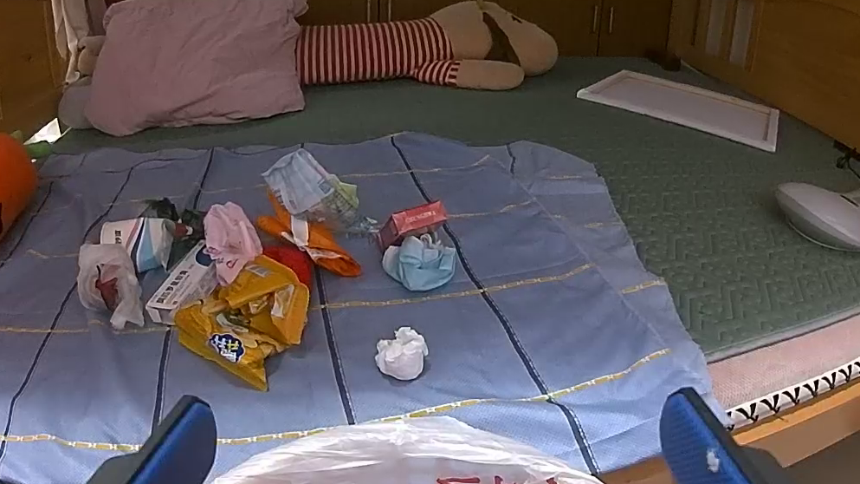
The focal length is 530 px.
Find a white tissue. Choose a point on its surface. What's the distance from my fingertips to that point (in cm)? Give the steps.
Where the fingertips would meet: at (446, 392), depth ≈ 12.9 cm
White tissue: at (404, 353), depth ≈ 44.0 cm
Ahead = object depth − fingertip depth = 44.0 − 12.9 = 31.1 cm
Right of the fingertips ≈ -3.3 cm
Down from the fingertips ≈ 5.4 cm
Total distance = √(ahead² + right² + down²) = √(31.1² + (-3.3)² + 5.4²) = 31.7 cm
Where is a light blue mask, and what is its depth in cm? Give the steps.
Position in the image: (423, 263)
Edge pixels: (383, 263), (456, 263)
Size in pixels = 456 − 383 = 73 px
Physical size ≈ 8.1 cm
Depth = focal length × physical size ÷ size in pixels = 530 × 8.1 ÷ 73 = 58.8 cm
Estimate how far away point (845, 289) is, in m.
0.571
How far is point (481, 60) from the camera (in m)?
1.284
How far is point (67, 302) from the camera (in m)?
0.507
